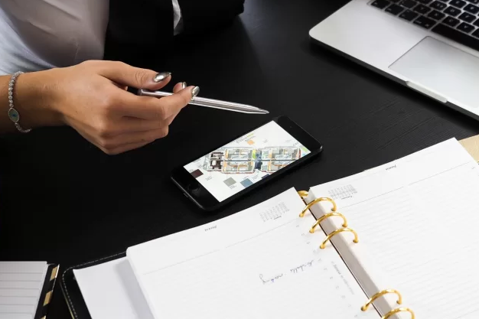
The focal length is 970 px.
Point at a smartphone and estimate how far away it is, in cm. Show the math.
Location: (246, 164)
Edge pixels: (183, 191), (310, 136)
Size in pixels = √((310 − 183)² + (191 − 136)²) = 138 px
Physical size ≈ 12.2 cm
Distance from the camera = focal length × physical size ÷ size in pixels = 970 × 12.2 ÷ 138 = 85.8 cm
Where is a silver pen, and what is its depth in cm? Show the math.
Location: (207, 102)
Edge pixels: (137, 91), (267, 112)
Size in pixels = √((267 − 137)² + (112 − 91)²) = 132 px
Physical size ≈ 11.9 cm
Distance from the camera = focal length × physical size ÷ size in pixels = 970 × 11.9 ÷ 132 = 87.4 cm
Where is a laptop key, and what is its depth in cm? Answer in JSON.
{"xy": [473, 43], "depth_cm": 97.7}
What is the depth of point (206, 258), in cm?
74.6
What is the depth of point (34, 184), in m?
0.846
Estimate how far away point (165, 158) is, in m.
0.867
